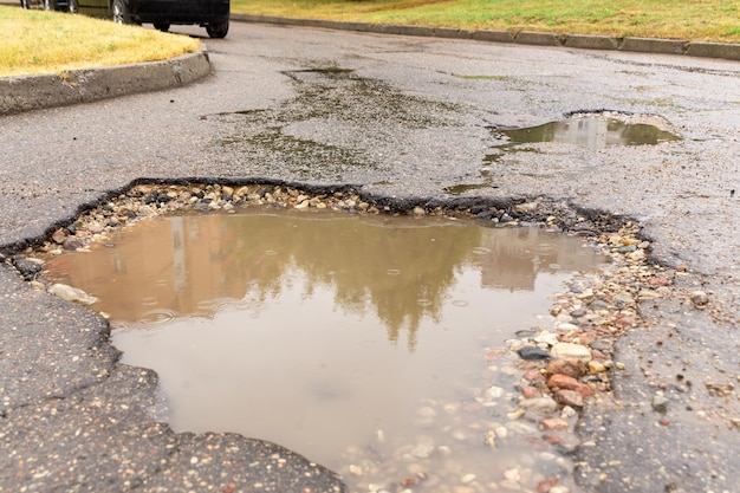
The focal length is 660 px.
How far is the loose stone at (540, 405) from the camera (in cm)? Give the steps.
Edge pixels: (519, 404), (557, 404)
Actual size ≈ 13.2 cm
Size in pixels = 557 - 519 = 38 px
Depth = focal length · actual size / size in pixels = 660 · 13.2 / 38 = 229.3 cm
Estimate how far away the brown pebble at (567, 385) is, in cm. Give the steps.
Edge pixels: (547, 379), (593, 391)
Actual size ≈ 16.6 cm
Size in pixels = √((593 - 547)² + (391 - 379)²) = 48 px
Depth = focal length · actual size / size in pixels = 660 · 16.6 / 48 = 228.3 cm
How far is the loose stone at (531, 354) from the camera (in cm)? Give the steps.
Edge pixels: (516, 353), (548, 353)
Actual size ≈ 12.5 cm
Size in pixels = 548 - 516 = 32 px
Depth = focal length · actual size / size in pixels = 660 · 12.5 / 32 = 257.8 cm
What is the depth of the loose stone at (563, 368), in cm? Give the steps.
Edge pixels: (547, 364), (586, 370)
Actual size ≈ 14.4 cm
Size in pixels = √((586 - 547)² + (370 - 364)²) = 39 px
Depth = focal length · actual size / size in pixels = 660 · 14.4 / 39 = 243.7 cm
